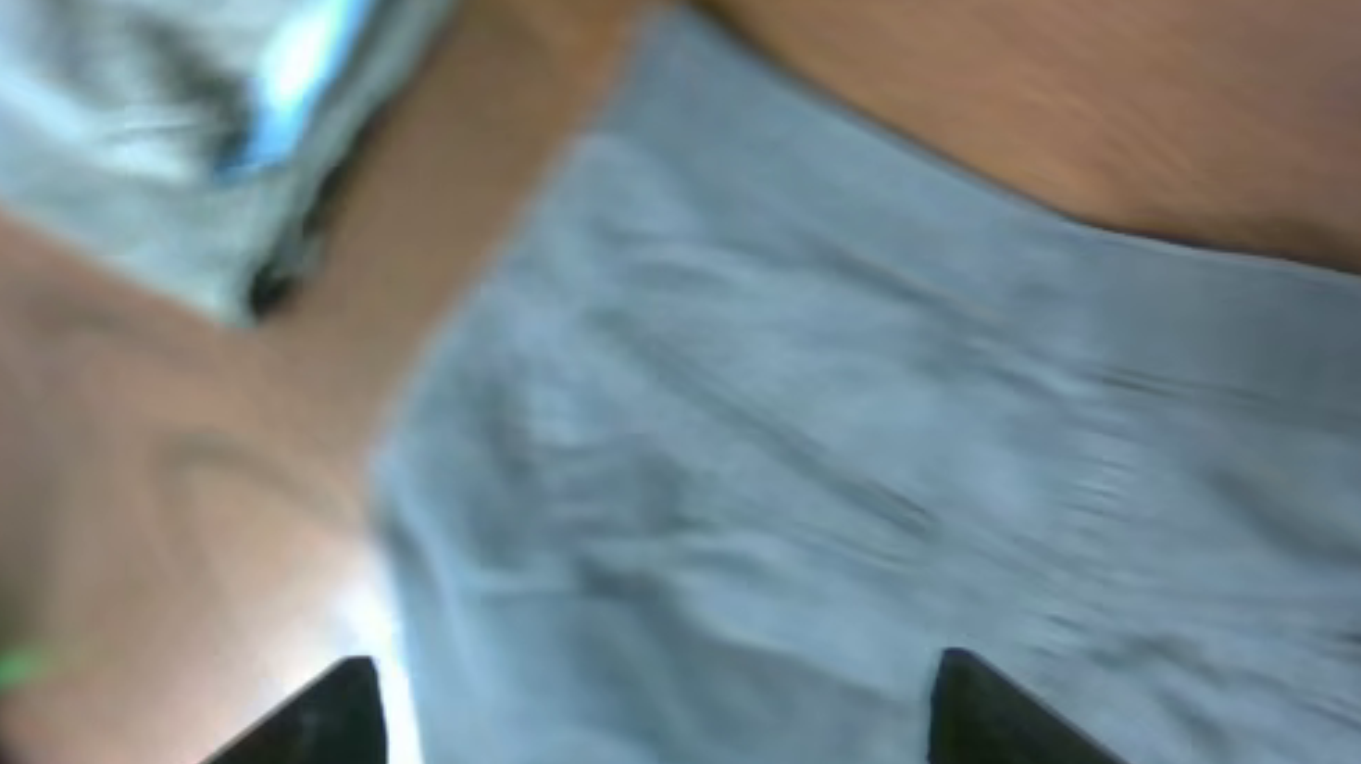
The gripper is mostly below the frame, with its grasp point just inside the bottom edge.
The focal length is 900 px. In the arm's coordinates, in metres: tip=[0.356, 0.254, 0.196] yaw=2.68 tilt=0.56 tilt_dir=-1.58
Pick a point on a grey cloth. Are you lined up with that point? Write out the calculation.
Grey cloth: at (845, 418)
Spot straight below the gripper: (820, 548)
Offset right in the picture ≈ 0.009 m
Offset up in the picture ≈ 0.043 m
Picture right, in the arm's axes = (cos(yaw), sin(yaw)) = (cos(2.68), sin(2.68)) = (-0.895, 0.445)
Picture up, in the arm's axes = (-sin(yaw), cos(yaw)) = (-0.445, -0.895)
Move = offset right · picture right + offset up · picture up = 0.009 · (-0.895, 0.445) + 0.043 · (-0.445, -0.895) = (-0.027, -0.034) m
Goal = tip + move = (0.356, 0.254) + (-0.027, -0.034) = (0.329, 0.220) m
Length of the move = √((-0.027)² + (-0.034)²) = 0.043 m
Lined up (within 0.02 m)? 0.043 ≥ 0.02, so no
